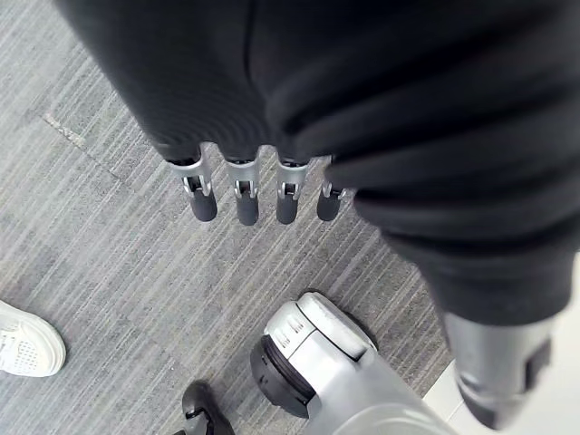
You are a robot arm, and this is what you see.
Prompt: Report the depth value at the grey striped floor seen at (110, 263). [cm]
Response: 52.3 cm.

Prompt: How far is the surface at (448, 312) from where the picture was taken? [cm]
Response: 8.5 cm.

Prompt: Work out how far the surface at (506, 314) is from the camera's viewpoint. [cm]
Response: 7.5 cm.

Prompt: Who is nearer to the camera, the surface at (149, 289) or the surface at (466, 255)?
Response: The surface at (466, 255).

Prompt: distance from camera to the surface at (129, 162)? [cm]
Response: 51.9 cm.

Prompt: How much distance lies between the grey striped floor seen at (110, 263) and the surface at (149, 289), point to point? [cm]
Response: 9.1 cm.

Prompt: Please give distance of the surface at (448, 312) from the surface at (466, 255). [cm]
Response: 2.6 cm.

